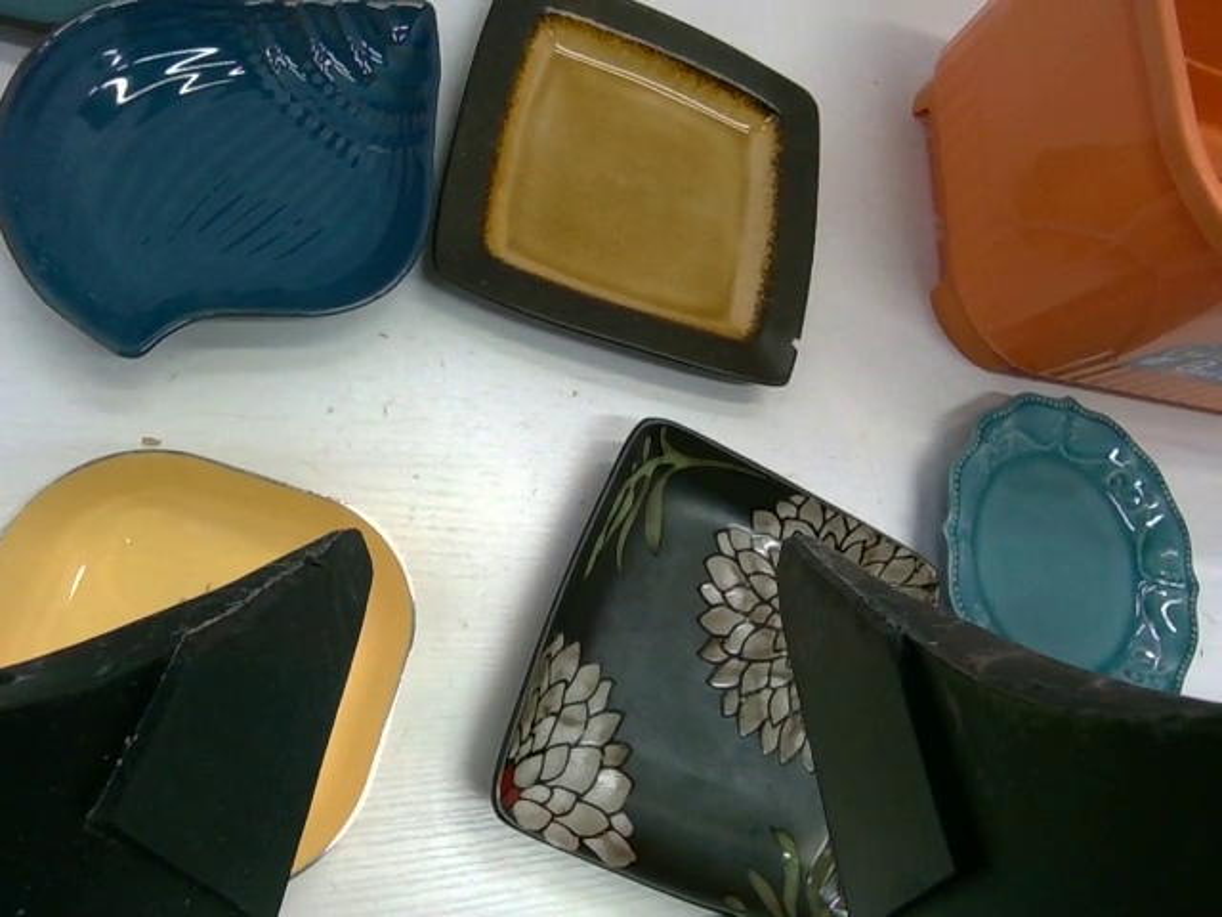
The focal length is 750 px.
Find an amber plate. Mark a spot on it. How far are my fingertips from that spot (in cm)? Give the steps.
Where the fingertips would meet: pixel (569, 550), depth ≈ 14.9 cm
Amber plate: pixel (631, 191), depth ≈ 40.0 cm
Ahead = object depth − fingertip depth = 40.0 − 14.9 = 25.1 cm
Right of the fingertips ≈ 2.4 cm
Down from the fingertips ≈ -16.3 cm
Distance = √(ahead² + right² + down²) = √(25.1² + 2.4² + (-16.3)²) = 30.0 cm
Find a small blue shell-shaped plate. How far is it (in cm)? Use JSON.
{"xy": [214, 157], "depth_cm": 31.5}
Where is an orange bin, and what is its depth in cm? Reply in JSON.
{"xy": [1072, 113], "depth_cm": 36.8}
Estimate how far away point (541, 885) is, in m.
0.318
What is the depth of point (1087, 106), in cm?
35.9
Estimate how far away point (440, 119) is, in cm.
37.8
